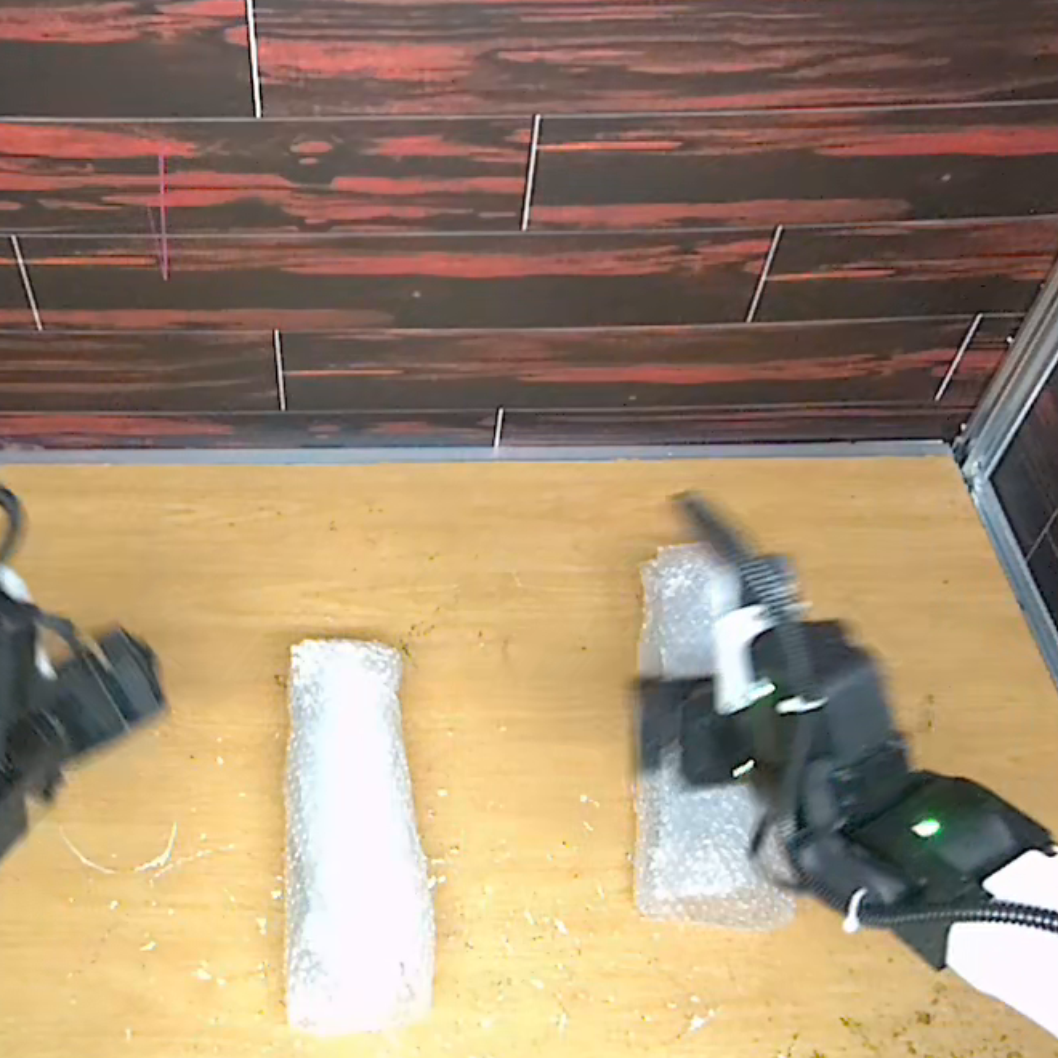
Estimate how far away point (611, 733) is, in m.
1.008
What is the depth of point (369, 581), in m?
1.129
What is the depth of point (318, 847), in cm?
87.1
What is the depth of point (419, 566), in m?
1.138
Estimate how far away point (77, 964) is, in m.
0.899
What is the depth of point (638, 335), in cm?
113.4
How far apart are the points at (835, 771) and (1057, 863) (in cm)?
10.2
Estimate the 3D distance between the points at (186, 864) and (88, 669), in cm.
25.9
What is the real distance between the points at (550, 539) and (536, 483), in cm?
7.3
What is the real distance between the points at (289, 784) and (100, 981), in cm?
20.2
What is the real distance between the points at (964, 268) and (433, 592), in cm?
57.5
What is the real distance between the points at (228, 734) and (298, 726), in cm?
9.1
